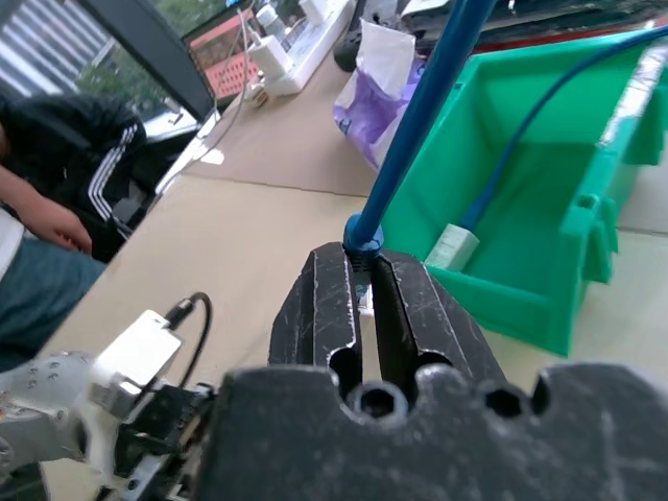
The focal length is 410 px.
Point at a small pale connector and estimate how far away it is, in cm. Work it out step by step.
Pixel: (451, 247)
Endpoints: (437, 242), (468, 261)
Size in pixels = √((468 - 437)² + (261 - 242)²) = 36 px
Real size ≈ 2.4 cm
Depth = focal length · real size / size in pixels = 410 · 2.4 / 36 = 27.3 cm
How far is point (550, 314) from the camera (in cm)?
19.3
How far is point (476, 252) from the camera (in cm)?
27.8
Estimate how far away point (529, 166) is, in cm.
29.0
